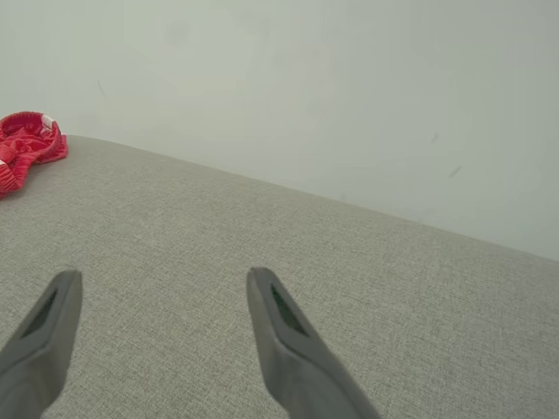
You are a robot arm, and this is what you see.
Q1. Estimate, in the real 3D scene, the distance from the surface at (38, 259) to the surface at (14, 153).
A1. 17.9 cm

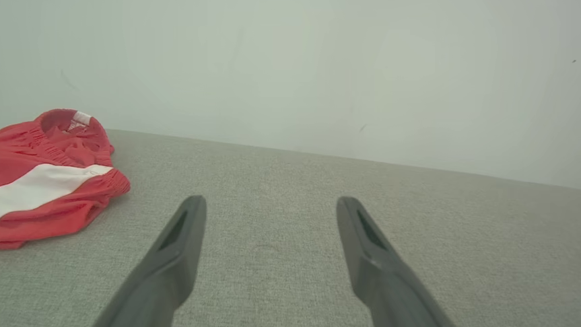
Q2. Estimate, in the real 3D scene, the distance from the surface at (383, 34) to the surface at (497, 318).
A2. 51.4 cm

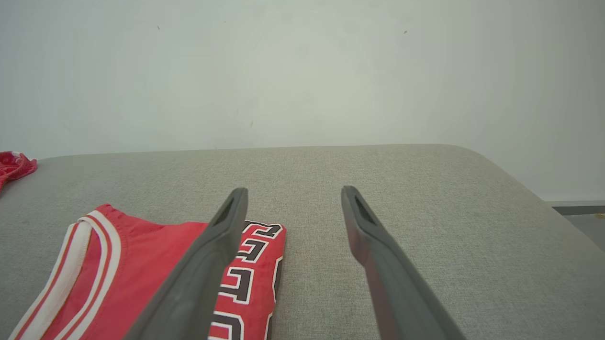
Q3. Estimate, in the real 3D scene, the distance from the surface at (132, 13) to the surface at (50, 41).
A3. 25.6 cm

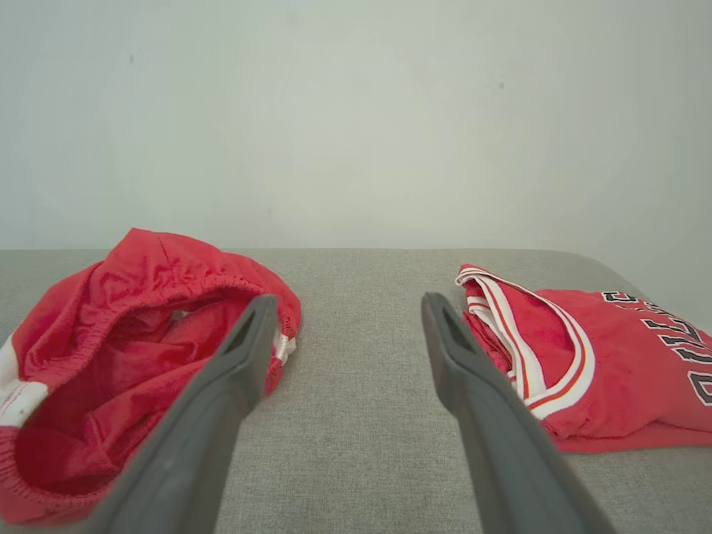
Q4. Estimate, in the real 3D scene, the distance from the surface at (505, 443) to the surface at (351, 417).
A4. 19.3 cm

